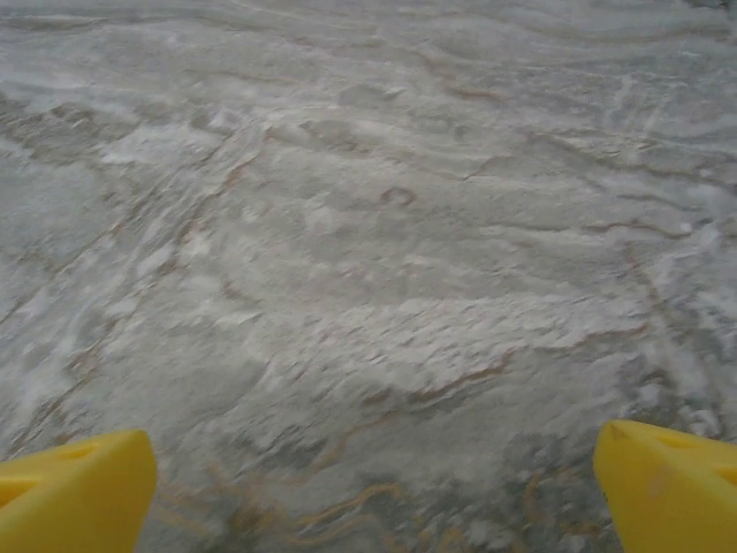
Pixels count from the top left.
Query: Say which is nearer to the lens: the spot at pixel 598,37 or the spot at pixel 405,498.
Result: The spot at pixel 405,498
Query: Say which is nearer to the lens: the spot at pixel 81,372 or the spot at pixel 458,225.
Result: The spot at pixel 81,372
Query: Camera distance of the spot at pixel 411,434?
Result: 5.5 in
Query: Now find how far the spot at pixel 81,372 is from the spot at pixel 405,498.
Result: 4.4 in
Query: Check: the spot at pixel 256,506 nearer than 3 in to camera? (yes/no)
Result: No
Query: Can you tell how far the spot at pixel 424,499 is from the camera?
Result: 5.1 in
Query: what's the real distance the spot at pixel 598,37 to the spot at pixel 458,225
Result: 7.8 in
